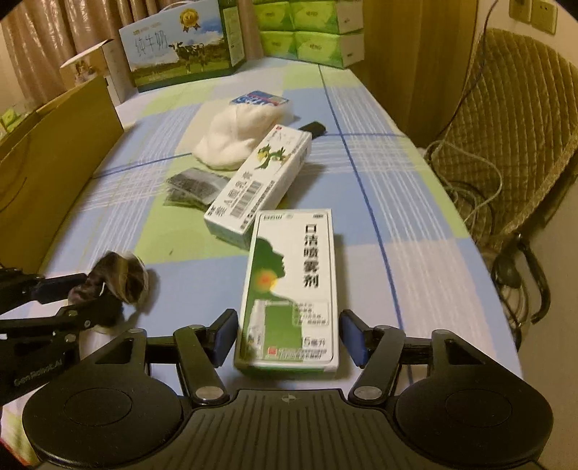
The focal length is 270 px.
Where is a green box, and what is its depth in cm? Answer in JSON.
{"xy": [340, 51], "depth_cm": 44.4}
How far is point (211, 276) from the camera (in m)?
0.210
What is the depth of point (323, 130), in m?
0.320
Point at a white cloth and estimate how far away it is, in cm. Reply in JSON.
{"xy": [237, 129], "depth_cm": 27.2}
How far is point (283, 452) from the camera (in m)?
0.041
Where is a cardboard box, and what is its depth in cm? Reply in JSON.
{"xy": [288, 322], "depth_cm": 13.4}
